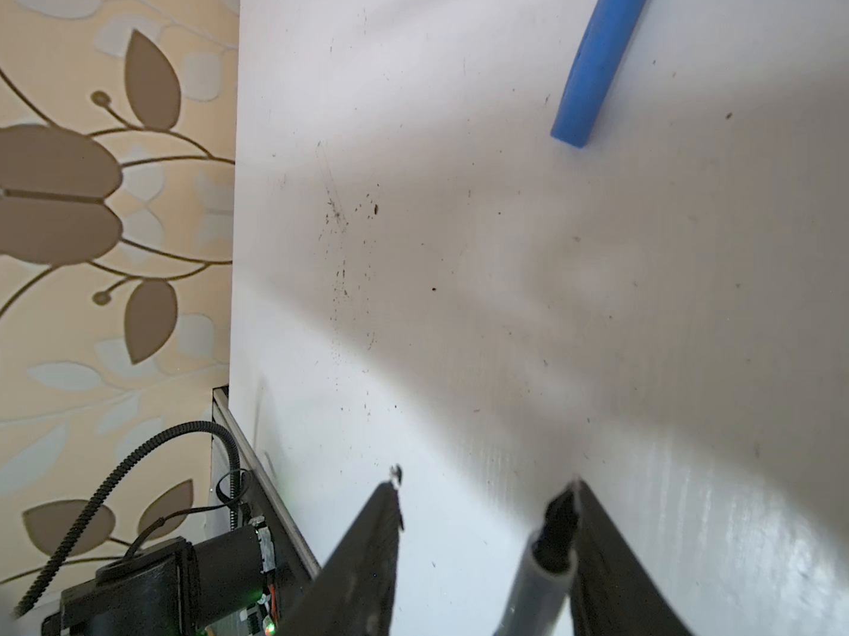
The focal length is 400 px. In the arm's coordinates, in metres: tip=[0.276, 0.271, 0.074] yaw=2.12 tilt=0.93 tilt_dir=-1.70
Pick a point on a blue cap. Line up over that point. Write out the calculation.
Blue cap: at (607, 46)
Going straight down, the gripper lands at: (476, 505)
Offset right in the image: about 0.010 m
Offset up in the image: about 0.123 m
Image right, in the arm's axes = (cos(yaw), sin(yaw)) = (cos(2.12), sin(2.12)) = (-0.522, 0.853)
Image up, in the arm's axes = (-sin(yaw), cos(yaw)) = (-0.853, -0.522)
Move = offset right * image right + offset up * image up = 0.010 * (-0.522, 0.853) + 0.123 * (-0.853, -0.522) = (-0.110, -0.056) m
New position = tip + move = (0.276, 0.271) + (-0.110, -0.056) = (0.166, 0.215) m
Distance to move = sqrt((-0.110)^2 + (-0.056)^2) = 0.123 m
Lined up before moving (within 0.02 m)? 0.123 >= 0.02, so no
